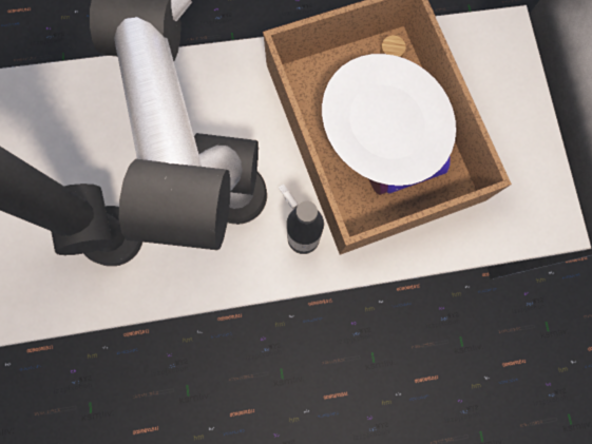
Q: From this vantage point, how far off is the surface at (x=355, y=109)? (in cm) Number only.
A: 89.7
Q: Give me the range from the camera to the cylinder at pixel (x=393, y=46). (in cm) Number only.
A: 100.9
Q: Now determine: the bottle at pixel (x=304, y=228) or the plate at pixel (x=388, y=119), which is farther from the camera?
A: plate
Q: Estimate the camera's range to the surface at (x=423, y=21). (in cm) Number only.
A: 95.2
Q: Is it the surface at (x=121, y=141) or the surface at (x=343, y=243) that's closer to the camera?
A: surface at (x=343, y=243)
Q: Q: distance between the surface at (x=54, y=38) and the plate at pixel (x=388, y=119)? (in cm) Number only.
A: 129.8
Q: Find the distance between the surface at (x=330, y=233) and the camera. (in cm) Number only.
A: 96.7
